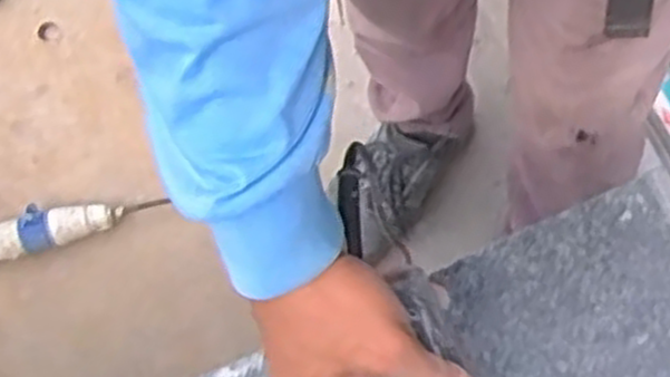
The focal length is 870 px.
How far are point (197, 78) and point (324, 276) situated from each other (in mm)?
104

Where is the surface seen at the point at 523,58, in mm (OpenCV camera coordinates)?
(152, -105, 696)

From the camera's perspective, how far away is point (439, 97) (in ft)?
3.144

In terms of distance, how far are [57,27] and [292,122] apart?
1.018m

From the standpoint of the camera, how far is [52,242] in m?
1.166

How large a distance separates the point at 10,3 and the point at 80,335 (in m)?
0.510

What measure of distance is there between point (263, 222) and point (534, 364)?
232 mm

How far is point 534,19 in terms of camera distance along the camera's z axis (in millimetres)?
661

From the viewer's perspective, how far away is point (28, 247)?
1165 mm

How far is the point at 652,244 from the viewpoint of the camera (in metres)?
0.540

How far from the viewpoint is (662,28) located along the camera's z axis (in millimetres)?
629

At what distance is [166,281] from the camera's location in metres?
1.149

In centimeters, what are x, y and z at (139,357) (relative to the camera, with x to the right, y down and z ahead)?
(-24.8, 21.4, 112.9)

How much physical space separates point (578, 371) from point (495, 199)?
667 mm

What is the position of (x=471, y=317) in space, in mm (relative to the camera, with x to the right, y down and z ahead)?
(83, 77, 533)

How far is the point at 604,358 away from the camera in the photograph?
1.713ft

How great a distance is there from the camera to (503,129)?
3.952ft

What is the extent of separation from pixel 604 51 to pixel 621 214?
0.516ft
